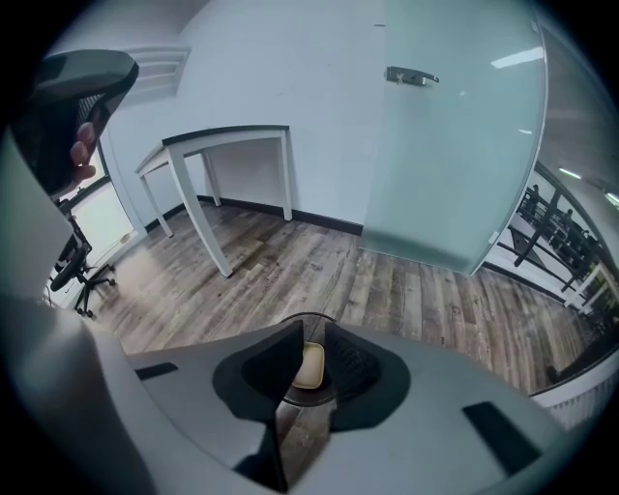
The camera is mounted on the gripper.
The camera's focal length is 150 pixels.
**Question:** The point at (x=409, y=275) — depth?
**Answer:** about 0.877 m

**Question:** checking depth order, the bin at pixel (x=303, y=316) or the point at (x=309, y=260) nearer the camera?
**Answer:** the bin at pixel (x=303, y=316)

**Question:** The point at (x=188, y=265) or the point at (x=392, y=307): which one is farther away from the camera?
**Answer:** the point at (x=188, y=265)

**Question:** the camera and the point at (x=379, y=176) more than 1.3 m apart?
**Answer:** no

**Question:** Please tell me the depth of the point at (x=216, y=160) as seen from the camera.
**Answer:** about 1.364 m

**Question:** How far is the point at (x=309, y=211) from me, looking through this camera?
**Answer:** about 1.297 m

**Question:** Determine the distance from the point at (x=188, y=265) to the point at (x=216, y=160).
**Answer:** about 1.221 m

